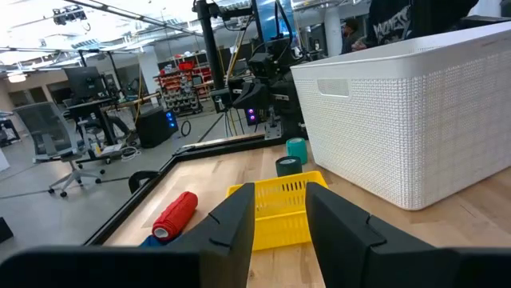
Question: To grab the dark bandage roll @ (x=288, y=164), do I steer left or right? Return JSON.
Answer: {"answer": "right"}

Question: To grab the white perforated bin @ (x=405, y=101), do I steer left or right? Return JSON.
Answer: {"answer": "right"}

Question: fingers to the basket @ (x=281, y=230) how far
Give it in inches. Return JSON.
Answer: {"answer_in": 9.6}

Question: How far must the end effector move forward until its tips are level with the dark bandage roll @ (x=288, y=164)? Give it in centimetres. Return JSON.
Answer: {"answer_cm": 34.6}

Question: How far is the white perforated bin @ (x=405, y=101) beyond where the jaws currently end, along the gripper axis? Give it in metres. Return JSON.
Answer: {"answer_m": 0.198}

